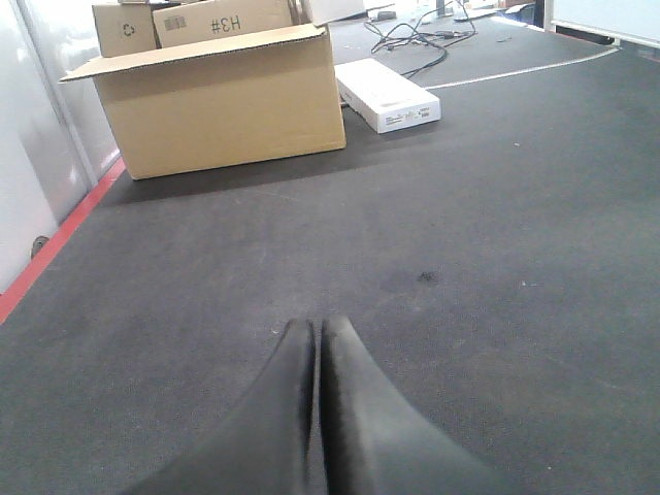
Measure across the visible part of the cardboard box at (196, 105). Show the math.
True size ≈ 44.0 cm
Endpoints: (108, 120), (335, 84)
Size in the image = √((335 − 108)² + (120 − 84)²) = 230 px
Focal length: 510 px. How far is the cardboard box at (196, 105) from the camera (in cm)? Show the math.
Depth = focal length × true size / size in the image = 510 × 44.0 / 230 = 97.6 cm
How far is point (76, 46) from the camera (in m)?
1.201
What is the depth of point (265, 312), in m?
0.587
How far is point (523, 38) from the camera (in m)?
1.627
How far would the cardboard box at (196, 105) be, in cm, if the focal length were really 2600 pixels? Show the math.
Depth = focal length × true size / size in the image = 2600 × 44.0 / 230 = 497.4 cm
